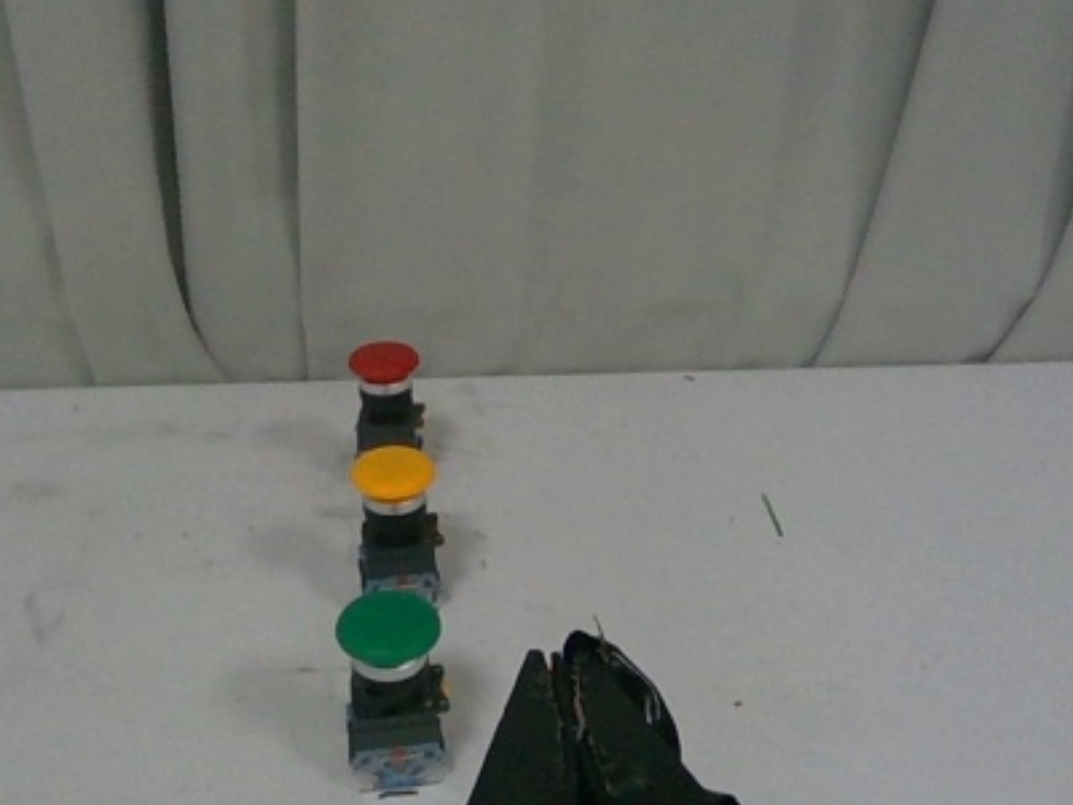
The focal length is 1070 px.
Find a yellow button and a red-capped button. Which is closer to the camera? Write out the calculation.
Yellow button: pixel (390, 473), depth ≈ 47.1 cm
Red-capped button: pixel (379, 363), depth ≈ 56.9 cm
Depths: 47.1 < 56.9
Closer: yellow button
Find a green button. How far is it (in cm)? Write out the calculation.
Pixel: (390, 626)
Edges: (336, 630), (438, 630)
Size in the image = 438 - 336 = 102 px
Actual size ≈ 3.6 cm
Depth = focal length * actual size / size in the image = 1070 * 3.6 / 102 = 37.8 cm
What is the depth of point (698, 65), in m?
0.574
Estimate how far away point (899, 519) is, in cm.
55.9
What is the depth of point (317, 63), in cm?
57.0
